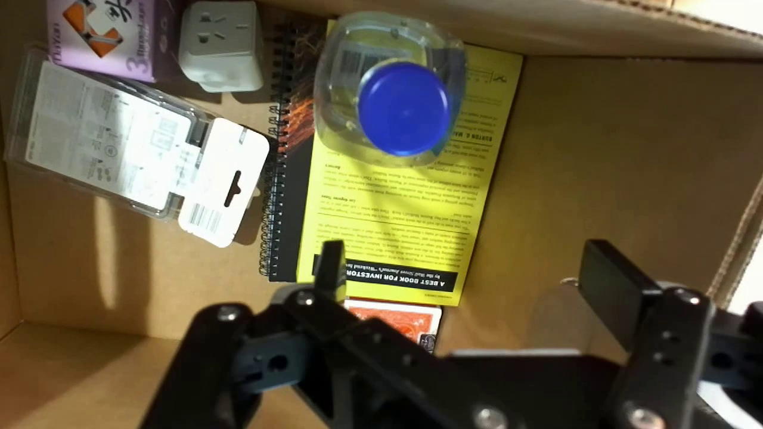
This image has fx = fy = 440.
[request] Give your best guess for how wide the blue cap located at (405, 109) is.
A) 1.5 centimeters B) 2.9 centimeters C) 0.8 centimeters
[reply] B)
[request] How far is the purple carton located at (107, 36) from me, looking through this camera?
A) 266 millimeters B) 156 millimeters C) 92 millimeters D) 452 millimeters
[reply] A)
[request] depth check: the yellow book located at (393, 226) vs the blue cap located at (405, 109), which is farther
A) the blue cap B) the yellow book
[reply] B)
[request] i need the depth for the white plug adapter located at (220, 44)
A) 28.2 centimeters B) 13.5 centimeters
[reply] A)
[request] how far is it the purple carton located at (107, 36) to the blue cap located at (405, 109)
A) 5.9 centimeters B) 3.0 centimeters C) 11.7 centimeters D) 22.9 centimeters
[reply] D)
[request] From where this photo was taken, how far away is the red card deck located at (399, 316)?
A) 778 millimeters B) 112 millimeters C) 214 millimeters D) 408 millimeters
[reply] D)
